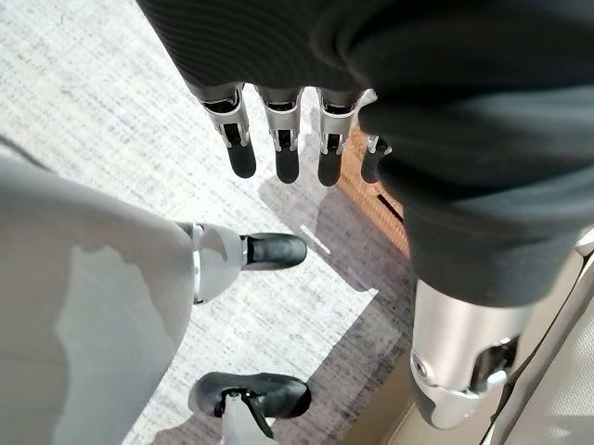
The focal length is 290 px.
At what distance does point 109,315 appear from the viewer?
0.353ft

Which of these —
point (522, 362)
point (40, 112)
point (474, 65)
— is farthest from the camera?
point (40, 112)

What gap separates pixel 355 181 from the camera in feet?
1.705

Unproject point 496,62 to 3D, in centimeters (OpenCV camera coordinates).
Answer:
(2.6, -2.3, 3.8)

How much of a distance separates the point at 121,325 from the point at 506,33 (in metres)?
0.139

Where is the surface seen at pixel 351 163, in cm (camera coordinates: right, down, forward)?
(8.2, -12.9, 49.1)

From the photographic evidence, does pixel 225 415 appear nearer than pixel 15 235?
No

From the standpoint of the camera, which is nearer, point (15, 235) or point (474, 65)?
point (474, 65)

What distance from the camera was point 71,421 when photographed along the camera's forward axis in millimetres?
100

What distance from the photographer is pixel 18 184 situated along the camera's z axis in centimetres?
8.8

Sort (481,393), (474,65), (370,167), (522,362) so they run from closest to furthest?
1. (474,65)
2. (481,393)
3. (370,167)
4. (522,362)

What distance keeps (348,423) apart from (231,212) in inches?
17.42

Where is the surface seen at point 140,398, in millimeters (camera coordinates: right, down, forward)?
(-77, 75, 136)

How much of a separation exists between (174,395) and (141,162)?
0.409m

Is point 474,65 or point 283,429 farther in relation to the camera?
point 283,429

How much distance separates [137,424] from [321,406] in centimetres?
30.8

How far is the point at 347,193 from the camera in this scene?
573 millimetres

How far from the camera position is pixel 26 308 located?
0.084 meters

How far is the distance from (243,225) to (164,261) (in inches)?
15.83

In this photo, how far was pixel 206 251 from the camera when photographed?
0.224 meters

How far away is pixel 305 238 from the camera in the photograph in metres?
0.555

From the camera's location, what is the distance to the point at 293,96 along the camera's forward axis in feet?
0.415

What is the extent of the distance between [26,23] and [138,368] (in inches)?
28.89
